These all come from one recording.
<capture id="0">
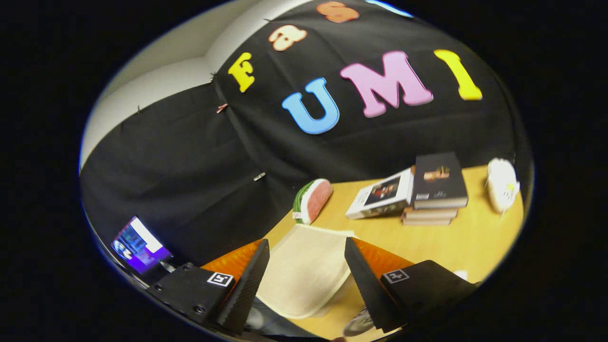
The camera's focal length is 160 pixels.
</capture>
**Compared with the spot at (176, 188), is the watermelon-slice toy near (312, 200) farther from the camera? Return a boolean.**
False

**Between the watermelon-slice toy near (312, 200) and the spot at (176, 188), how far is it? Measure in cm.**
Approximately 98.0 centimeters

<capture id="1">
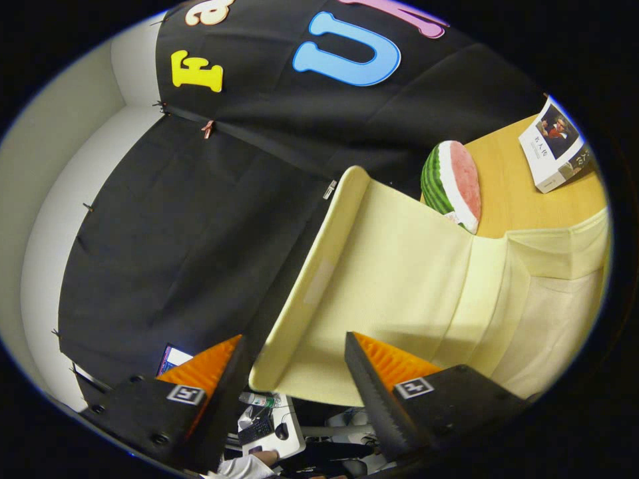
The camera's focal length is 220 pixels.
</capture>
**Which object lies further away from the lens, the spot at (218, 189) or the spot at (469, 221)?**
The spot at (218, 189)

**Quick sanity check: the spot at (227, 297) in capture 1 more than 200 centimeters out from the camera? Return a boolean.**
False

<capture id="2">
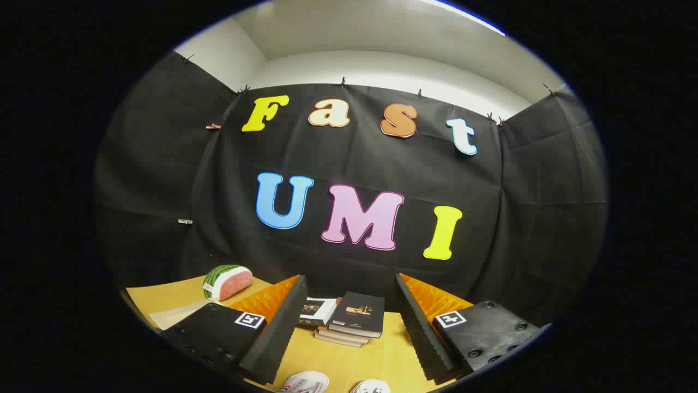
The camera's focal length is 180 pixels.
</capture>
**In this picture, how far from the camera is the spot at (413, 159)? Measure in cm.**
Approximately 83.5 centimeters

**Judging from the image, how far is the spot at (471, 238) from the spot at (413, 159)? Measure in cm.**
Approximately 57.2 centimeters

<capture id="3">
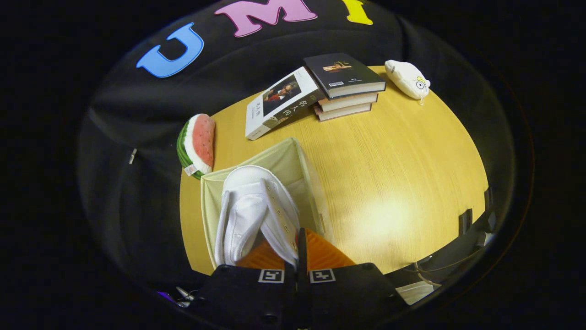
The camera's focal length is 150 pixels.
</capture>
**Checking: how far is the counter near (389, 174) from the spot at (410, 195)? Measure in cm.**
Approximately 8.2 centimeters

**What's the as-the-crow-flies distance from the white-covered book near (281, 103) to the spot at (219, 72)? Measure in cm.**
Approximately 39.8 centimeters

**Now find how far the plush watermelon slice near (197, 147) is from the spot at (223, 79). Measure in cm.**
Approximately 37.5 centimeters

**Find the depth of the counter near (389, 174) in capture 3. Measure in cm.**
Approximately 30.9 centimeters

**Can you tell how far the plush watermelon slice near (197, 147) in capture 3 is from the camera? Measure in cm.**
Approximately 40.5 centimeters

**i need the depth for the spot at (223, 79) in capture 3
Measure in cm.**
Approximately 47.3 centimeters

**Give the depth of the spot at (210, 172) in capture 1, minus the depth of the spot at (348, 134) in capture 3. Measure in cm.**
55.9 centimeters

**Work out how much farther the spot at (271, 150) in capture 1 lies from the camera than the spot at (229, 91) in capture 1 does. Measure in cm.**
Approximately 27.4 centimeters

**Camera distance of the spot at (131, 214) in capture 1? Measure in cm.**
Approximately 80.7 centimeters

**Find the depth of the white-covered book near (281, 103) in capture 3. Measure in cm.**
Approximately 36.3 centimeters

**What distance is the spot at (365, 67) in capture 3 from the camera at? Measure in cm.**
Approximately 29.7 centimeters

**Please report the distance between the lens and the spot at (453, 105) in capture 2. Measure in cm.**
Approximately 84.9 centimeters

